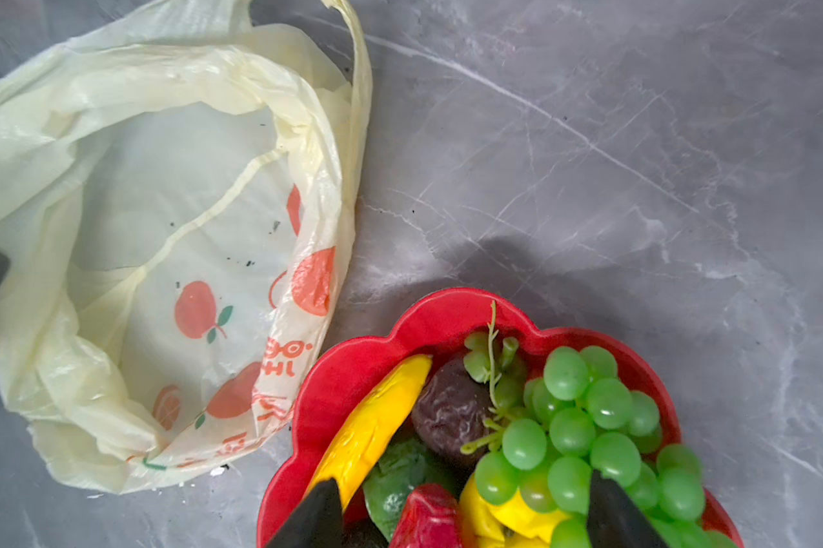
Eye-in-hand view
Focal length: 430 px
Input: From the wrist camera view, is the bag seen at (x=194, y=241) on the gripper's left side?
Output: yes
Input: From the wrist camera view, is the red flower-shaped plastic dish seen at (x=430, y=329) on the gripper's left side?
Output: yes
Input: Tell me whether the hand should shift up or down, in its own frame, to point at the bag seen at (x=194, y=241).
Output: down
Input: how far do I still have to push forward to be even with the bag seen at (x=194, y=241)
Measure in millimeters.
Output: 264 millimeters
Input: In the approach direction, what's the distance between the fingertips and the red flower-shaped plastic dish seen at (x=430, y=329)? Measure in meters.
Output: 0.152 meters
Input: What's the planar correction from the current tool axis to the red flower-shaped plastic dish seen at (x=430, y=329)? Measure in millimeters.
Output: 14 millimeters left, then 63 millimeters down
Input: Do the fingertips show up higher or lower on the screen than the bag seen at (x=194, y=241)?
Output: lower
